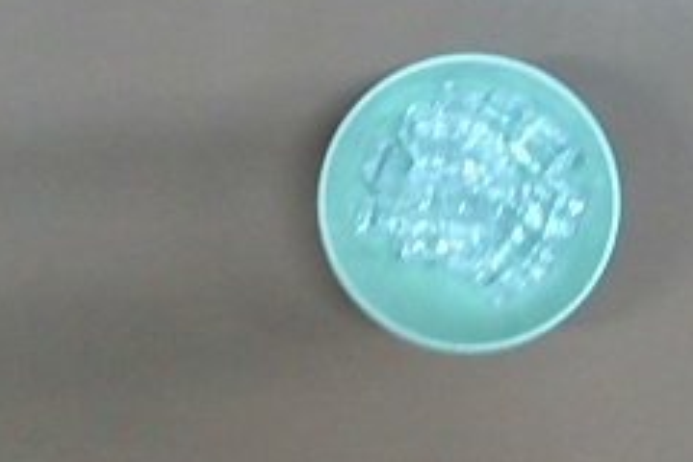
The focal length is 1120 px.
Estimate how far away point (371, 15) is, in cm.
54.1
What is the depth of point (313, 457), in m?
0.574
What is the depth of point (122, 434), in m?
0.574
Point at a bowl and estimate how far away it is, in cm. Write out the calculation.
Location: (472, 203)
Edge pixels: (319, 205), (619, 205)
Apparent size = 619 - 319 = 300 px
True size ~ 13.9 cm
Depth = focal length * true size / apparent size = 1120 * 13.9 / 300 = 51.9 cm
